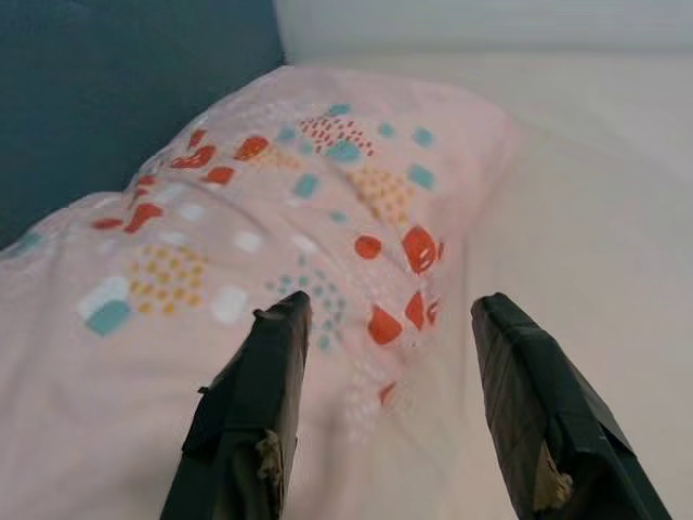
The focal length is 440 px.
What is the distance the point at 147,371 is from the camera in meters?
0.250

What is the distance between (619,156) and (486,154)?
20.4 centimetres

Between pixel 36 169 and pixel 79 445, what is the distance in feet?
0.994

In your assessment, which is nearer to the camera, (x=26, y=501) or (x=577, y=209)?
(x=26, y=501)

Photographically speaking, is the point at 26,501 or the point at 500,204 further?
the point at 500,204

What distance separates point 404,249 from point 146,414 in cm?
20.6

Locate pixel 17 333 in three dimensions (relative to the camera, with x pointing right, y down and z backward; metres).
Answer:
(-0.200, 0.047, -0.265)

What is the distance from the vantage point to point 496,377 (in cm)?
9.1

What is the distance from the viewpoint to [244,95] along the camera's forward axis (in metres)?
0.494

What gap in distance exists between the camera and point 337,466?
260 millimetres

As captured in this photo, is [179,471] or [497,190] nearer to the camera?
[179,471]

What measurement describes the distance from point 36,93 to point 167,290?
27.6cm

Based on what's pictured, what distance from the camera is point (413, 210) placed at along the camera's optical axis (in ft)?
1.167

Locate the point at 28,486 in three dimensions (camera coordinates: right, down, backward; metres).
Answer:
(-0.155, 0.112, -0.213)

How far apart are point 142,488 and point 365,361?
5.71 inches

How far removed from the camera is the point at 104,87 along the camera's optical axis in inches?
18.71

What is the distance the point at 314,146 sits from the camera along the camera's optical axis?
382 millimetres

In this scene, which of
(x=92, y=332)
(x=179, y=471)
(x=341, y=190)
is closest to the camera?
(x=179, y=471)

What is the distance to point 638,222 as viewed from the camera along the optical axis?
0.454m

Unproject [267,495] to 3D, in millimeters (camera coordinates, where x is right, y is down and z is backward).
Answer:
(-13, 38, -70)

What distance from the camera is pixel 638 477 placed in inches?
2.43

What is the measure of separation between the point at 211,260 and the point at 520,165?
402mm

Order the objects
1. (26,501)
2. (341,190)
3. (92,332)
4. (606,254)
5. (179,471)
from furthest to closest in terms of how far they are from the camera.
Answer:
(606,254), (341,190), (92,332), (26,501), (179,471)
